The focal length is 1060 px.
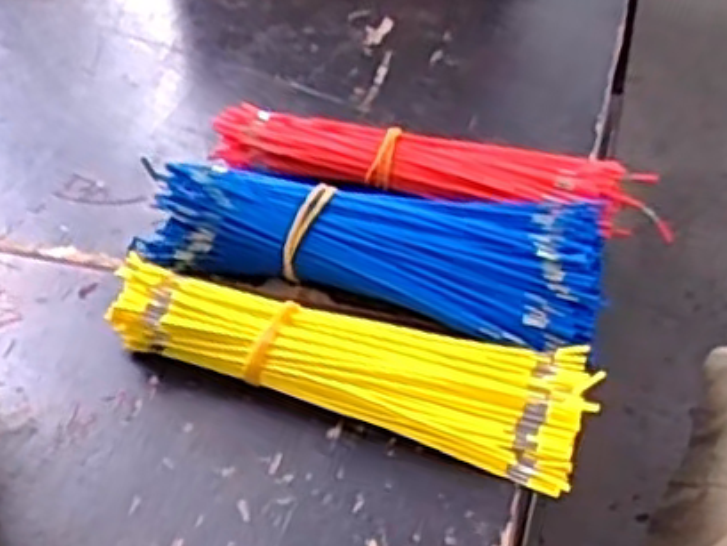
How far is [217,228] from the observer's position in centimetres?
56.8

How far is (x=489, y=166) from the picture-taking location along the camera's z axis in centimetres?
61.9

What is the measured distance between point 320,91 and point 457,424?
0.32 metres

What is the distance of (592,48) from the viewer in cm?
74.5

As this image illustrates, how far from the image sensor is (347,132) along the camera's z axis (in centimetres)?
64.4

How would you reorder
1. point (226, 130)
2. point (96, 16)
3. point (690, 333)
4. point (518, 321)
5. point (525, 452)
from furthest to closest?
point (690, 333) > point (96, 16) > point (226, 130) > point (518, 321) > point (525, 452)

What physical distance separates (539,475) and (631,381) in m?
0.81

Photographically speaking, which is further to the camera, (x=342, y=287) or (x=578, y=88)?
(x=578, y=88)

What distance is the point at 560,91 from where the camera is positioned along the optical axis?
0.72 metres

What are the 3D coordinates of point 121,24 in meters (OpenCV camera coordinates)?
(-0.182, -0.186, 0.821)

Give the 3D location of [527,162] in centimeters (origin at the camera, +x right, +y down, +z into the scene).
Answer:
(9.5, -6.3, 62.2)

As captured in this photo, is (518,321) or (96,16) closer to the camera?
(518,321)

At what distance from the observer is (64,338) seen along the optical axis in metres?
0.55

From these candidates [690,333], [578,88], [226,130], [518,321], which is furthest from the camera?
[690,333]

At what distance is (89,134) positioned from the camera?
705 millimetres

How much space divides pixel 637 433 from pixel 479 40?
606mm

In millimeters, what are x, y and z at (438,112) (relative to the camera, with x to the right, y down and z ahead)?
(49, -103, 707)

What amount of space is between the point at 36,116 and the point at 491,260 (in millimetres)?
349

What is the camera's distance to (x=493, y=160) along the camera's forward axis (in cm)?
62.2

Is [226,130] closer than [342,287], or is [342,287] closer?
[342,287]

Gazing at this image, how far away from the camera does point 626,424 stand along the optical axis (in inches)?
47.59

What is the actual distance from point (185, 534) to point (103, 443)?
69 mm

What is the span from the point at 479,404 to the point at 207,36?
1.364 ft
